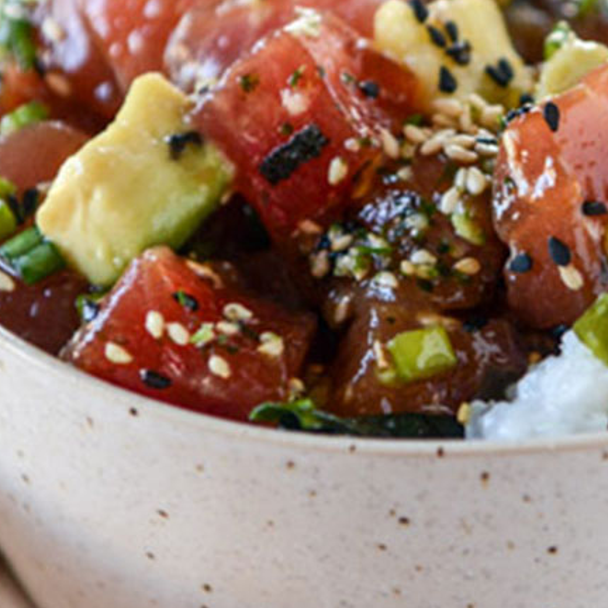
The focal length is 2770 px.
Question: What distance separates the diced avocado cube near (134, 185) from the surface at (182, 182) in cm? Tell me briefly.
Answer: Straight line: 0.5 cm.

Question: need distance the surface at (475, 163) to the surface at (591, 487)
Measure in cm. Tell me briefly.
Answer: I'd say 4.6 cm.

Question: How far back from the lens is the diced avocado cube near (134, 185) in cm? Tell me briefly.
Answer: The diced avocado cube near (134, 185) sits about 30.0 cm away.

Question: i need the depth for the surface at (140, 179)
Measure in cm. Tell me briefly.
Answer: Approximately 30.0 cm.

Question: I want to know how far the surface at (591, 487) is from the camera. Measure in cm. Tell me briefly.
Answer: Looks like 27.3 cm.

